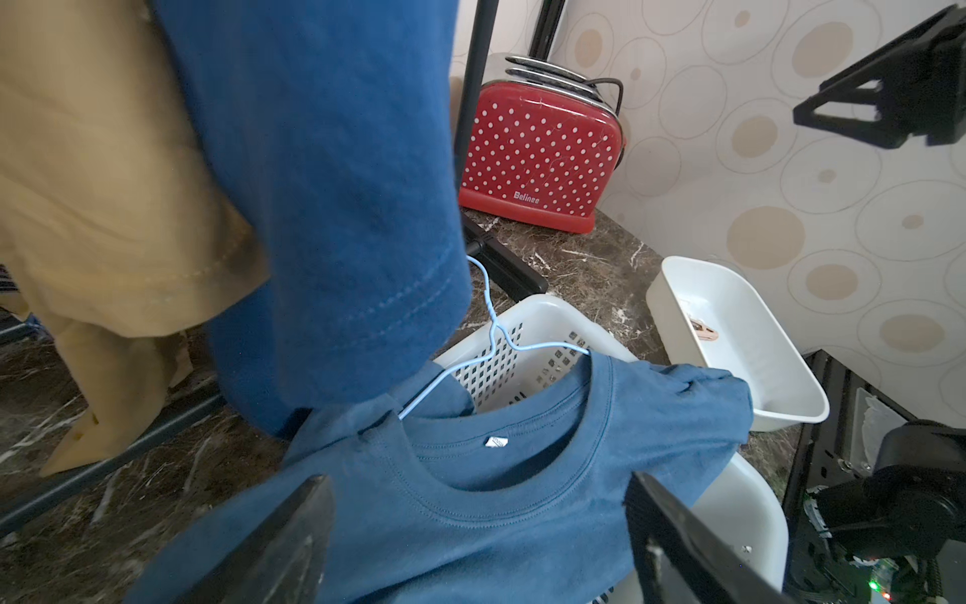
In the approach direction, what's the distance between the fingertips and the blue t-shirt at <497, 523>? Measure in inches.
2.8 in ahead.
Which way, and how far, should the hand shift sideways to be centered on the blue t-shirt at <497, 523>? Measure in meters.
About 0.011 m to the right.
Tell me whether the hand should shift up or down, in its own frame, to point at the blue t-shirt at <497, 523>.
Move the gripper down.
